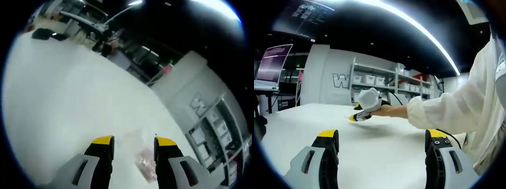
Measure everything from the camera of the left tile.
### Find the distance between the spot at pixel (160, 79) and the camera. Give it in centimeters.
263.2

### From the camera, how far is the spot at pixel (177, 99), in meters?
2.311

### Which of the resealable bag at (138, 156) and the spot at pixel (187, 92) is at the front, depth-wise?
resealable bag at (138, 156)

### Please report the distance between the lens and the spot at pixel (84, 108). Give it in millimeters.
145

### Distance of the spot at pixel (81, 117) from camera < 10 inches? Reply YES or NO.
YES

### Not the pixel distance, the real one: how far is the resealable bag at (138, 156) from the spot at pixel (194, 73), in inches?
112.3

